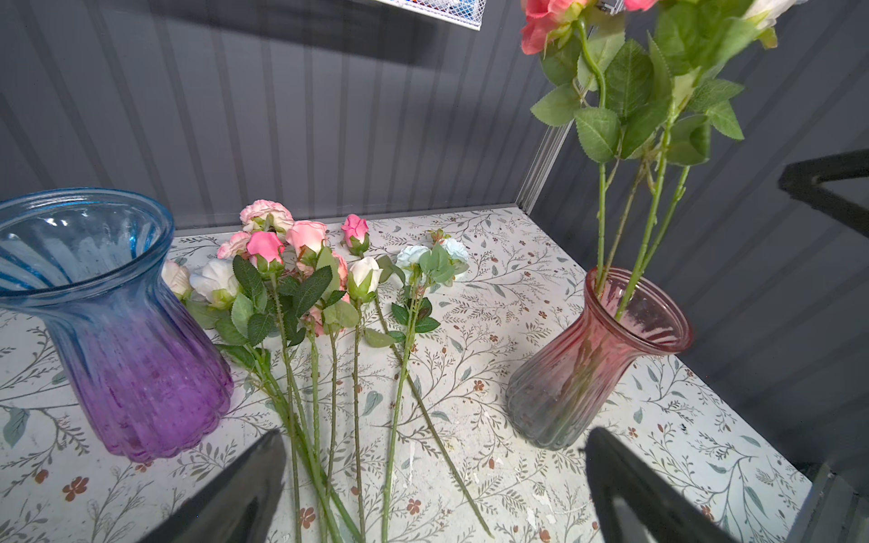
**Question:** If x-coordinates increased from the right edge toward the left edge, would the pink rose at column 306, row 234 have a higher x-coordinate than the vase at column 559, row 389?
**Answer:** yes

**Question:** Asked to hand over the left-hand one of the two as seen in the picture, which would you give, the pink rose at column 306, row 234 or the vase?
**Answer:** the pink rose

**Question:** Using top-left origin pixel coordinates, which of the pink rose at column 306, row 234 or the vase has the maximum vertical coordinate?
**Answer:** the vase

